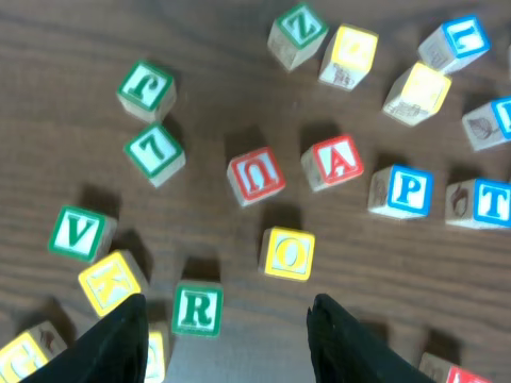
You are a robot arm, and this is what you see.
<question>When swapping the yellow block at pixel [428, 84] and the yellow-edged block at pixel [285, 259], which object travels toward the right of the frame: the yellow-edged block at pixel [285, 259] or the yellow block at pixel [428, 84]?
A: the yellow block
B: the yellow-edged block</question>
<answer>B: the yellow-edged block</answer>
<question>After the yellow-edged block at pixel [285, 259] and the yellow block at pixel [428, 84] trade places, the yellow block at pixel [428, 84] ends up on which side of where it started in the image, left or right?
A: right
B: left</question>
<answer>B: left</answer>
